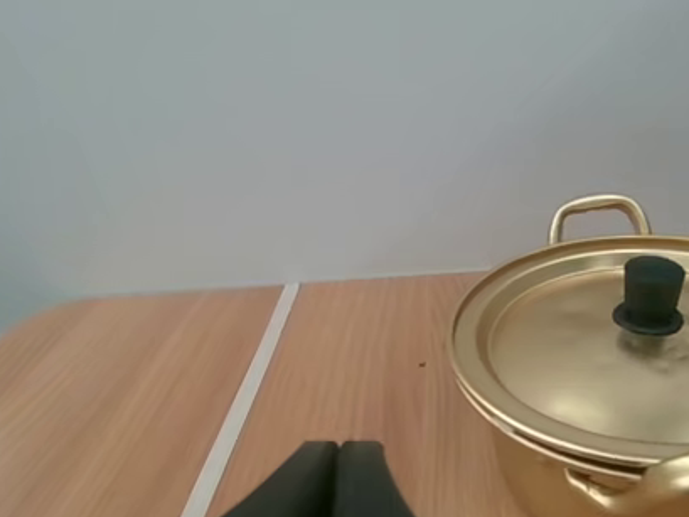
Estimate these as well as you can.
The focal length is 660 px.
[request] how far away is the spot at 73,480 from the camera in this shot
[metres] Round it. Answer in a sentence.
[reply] In camera coordinates, the spot at 73,480 has a depth of 0.35 m.
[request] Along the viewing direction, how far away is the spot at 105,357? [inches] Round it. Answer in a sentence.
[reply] From the lens, the spot at 105,357 is about 18 in away.
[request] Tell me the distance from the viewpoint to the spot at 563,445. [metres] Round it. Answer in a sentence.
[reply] The distance from the camera to the spot at 563,445 is 0.21 m.
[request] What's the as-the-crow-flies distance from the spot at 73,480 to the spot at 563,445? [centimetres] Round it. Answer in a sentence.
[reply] Going straight from the spot at 73,480 to the spot at 563,445 covers 26 cm.
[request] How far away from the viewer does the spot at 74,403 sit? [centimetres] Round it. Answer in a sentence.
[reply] Seen from the camera, the spot at 74,403 lies at a depth of 42 cm.
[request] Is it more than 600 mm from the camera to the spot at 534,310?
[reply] No.
